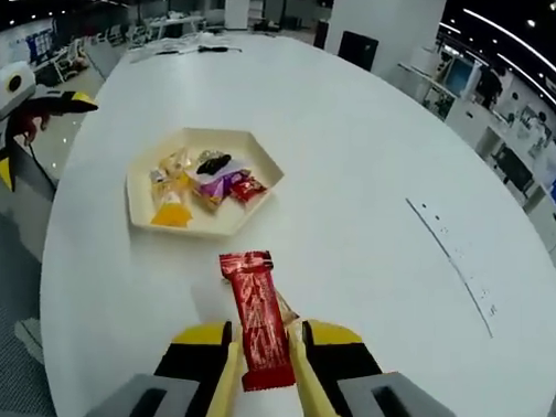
1. Based on this photo, what's the distance between the cream hexagonal tray at pixel 209,136 and the spot at 189,175? No need to be exact.
~10 centimeters
2. Based on this photo, what's the distance between the red snack packet at pixel 256,322 and the spot at 365,286? No need to be exact.
~17 centimeters
3. Based on this photo, what's the distance between the spot at 230,239 and the spot at 306,174? No need to be exact.
~16 centimeters
4. Based on this photo, what's the distance between the spot at 184,174 and the spot at 289,225? No need to be exact.
~15 centimeters
5. Please tell me the depth of the red snack packet at pixel 256,322 as seen from the camera. No need to be exact.
~13 centimeters
6. Order the cream hexagonal tray at pixel 209,136 and the spot at 230,239 by distance to the camera: which is closest?
the spot at 230,239
7. Can you tell me which is farther away, the spot at 289,225 or the spot at 365,286?
the spot at 289,225
